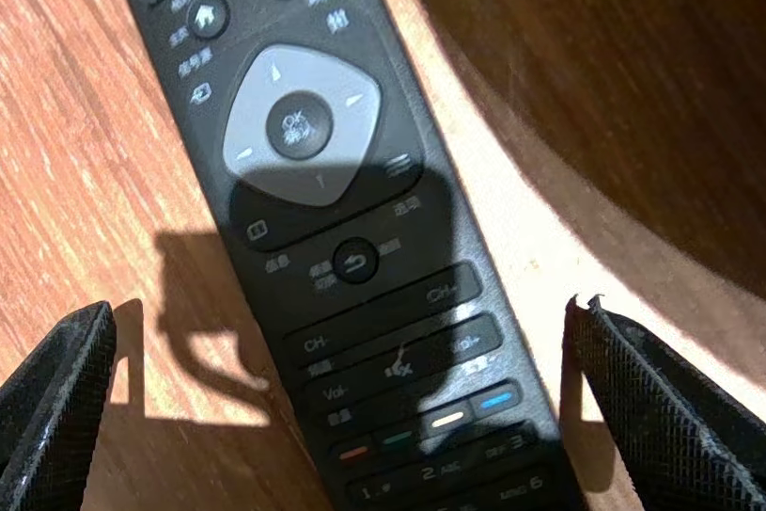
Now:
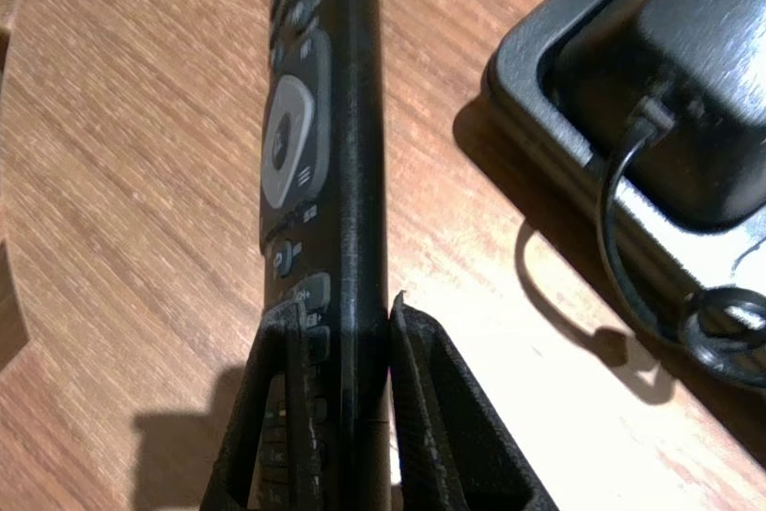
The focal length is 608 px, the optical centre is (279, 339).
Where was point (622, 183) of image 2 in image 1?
out of view
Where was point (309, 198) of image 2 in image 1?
moved
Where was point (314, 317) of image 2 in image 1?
moved
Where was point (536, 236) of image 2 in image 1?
out of view
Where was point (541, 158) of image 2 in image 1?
out of view
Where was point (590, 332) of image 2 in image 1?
out of view
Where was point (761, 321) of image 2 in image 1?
out of view
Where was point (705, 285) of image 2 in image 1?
out of view
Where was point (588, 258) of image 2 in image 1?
out of view
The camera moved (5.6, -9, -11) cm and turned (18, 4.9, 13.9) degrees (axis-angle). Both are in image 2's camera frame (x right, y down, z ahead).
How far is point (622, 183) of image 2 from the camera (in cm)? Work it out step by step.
In image 1: out of view, so can't triangulate
Depth: about 12.8 cm
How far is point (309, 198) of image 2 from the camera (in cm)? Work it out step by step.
In image 1: it moved, so can't triangulate
Depth: about 14.1 cm
